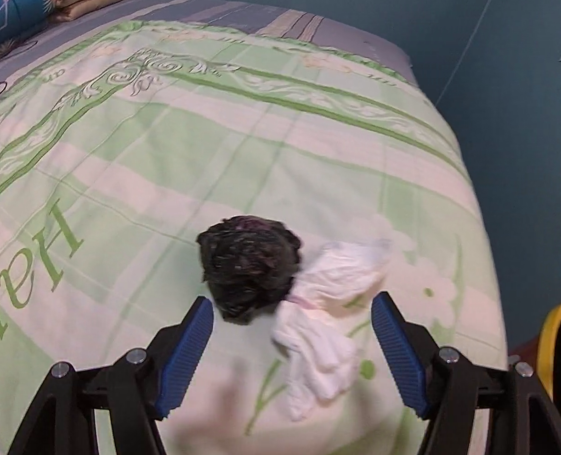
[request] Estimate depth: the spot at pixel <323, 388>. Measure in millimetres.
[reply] 150 mm
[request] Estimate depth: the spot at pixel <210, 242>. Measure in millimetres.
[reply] 175 mm
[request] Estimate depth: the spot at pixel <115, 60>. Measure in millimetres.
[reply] 433 mm
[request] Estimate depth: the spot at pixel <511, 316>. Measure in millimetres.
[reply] 522 mm
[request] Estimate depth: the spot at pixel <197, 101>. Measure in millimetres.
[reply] 365 mm
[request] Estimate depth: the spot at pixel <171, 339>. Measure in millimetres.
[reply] 86 mm
